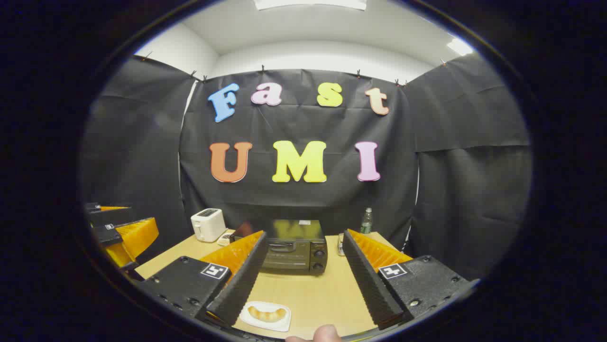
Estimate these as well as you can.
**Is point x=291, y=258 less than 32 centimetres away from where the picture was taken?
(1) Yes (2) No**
2

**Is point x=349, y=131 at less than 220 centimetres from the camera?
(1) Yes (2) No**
1

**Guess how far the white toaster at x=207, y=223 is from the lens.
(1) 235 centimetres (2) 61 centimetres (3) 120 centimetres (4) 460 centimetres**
2

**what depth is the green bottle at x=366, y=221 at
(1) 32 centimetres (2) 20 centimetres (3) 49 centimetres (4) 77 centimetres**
4

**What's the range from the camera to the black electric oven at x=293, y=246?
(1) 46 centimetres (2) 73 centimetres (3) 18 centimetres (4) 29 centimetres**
1

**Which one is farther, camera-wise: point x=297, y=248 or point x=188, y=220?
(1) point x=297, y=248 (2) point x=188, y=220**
2

